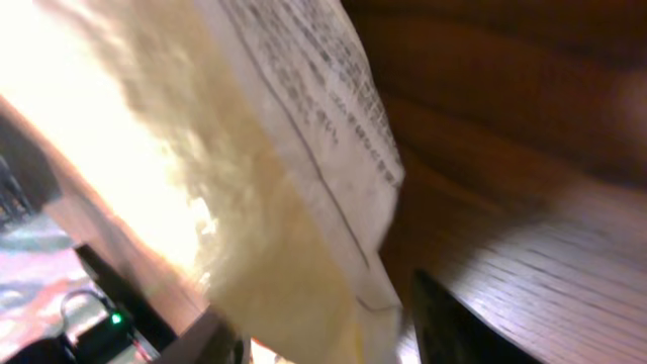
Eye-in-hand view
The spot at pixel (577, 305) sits 3.9in from the camera.
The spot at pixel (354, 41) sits 4.0in from the camera.
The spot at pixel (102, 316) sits 20.5in from the camera.
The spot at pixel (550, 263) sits 3.9in from the camera.
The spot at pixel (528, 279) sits 4.1in from the camera.
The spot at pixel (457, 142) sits 3.9in from the camera.
